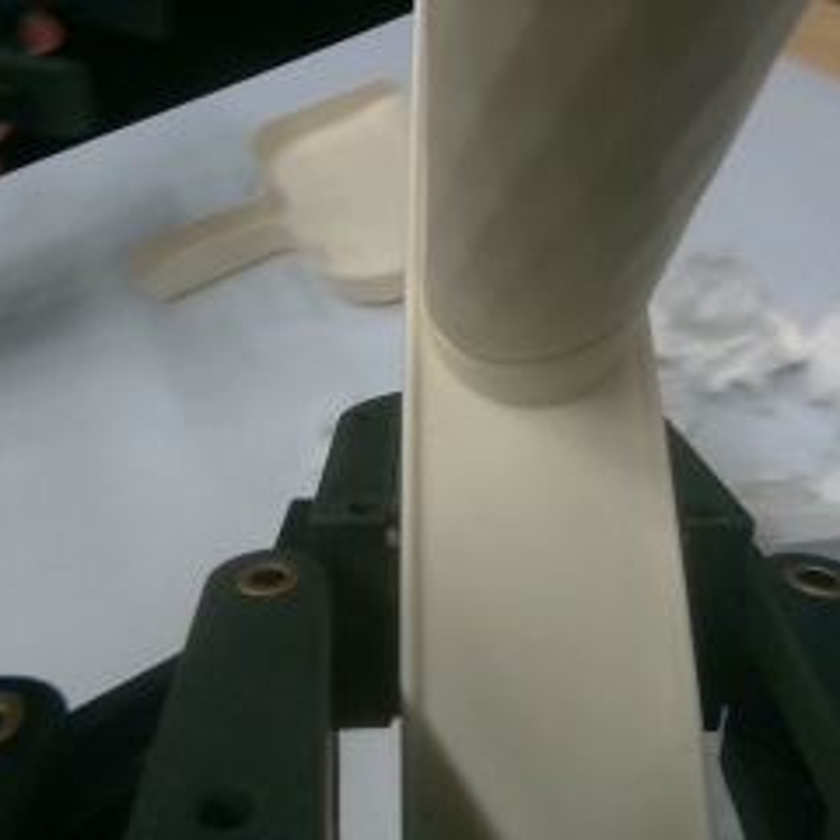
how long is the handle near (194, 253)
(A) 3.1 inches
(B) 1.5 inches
A
